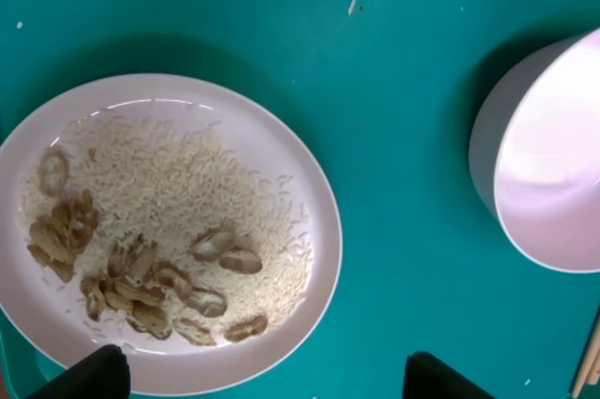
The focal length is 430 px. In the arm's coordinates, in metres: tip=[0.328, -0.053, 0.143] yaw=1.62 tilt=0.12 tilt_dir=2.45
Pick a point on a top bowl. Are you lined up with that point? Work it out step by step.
Top bowl: at (578, 148)
Where the gripper would land: (244, 185)
Offset right in the image: about 0.184 m
Offset up in the image: about 0.019 m
Image right, in the arm's axes = (cos(yaw), sin(yaw)) = (cos(1.62), sin(1.62)) = (-0.049, 0.999)
Image up, in the arm's axes = (-sin(yaw), cos(yaw)) = (-0.999, -0.049)
Move = offset right * image right + offset up * image up = 0.184 * (-0.049, 0.999) + 0.019 * (-0.999, -0.049) = (-0.028, 0.183) m
Goal = tip + move = (0.328, -0.053) + (-0.028, 0.183) = (0.300, 0.130) m
Length of the move = sqrt((-0.028)^2 + 0.183^2) = 0.185 m
Lined up (within 0.02 m)? 0.185 >= 0.02, so no
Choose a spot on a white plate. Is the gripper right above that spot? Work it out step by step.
White plate: at (177, 369)
Where the gripper would land: (244, 185)
Offset right in the image: about -0.042 m
Offset up in the image: about -0.118 m
Image right, in the arm's axes = (cos(yaw), sin(yaw)) = (cos(1.62), sin(1.62)) = (-0.049, 0.999)
Image up, in the arm's axes = (-sin(yaw), cos(yaw)) = (-0.999, -0.049)
Move = offset right * image right + offset up * image up = -0.042 * (-0.049, 0.999) + (-0.118) * (-0.999, -0.049) = (0.120, -0.036) m
Goal = tip + move = (0.328, -0.053) + (0.120, -0.036) = (0.448, -0.089) m
Length of the move = sqrt(0.120^2 + (-0.036)^2) = 0.125 m
Lined up (within 0.02 m)? 0.125 >= 0.02, so no
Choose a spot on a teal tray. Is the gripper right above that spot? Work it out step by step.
Teal tray: at (376, 78)
Where the gripper would land: (244, 185)
Offset right in the image: about 0.067 m
Offset up in the image: about 0.054 m
Image right, in the arm's axes = (cos(yaw), sin(yaw)) = (cos(1.62), sin(1.62)) = (-0.049, 0.999)
Image up, in the arm's axes = (-sin(yaw), cos(yaw)) = (-0.999, -0.049)
Move = offset right * image right + offset up * image up = 0.067 * (-0.049, 0.999) + 0.054 * (-0.999, -0.049) = (-0.057, 0.064) m
Goal = tip + move = (0.328, -0.053) + (-0.057, 0.064) = (0.271, 0.011) m
Length of the move = sqrt((-0.057)^2 + 0.064^2) = 0.086 m
Lined up (within 0.02 m)? 0.086 >= 0.02, so no
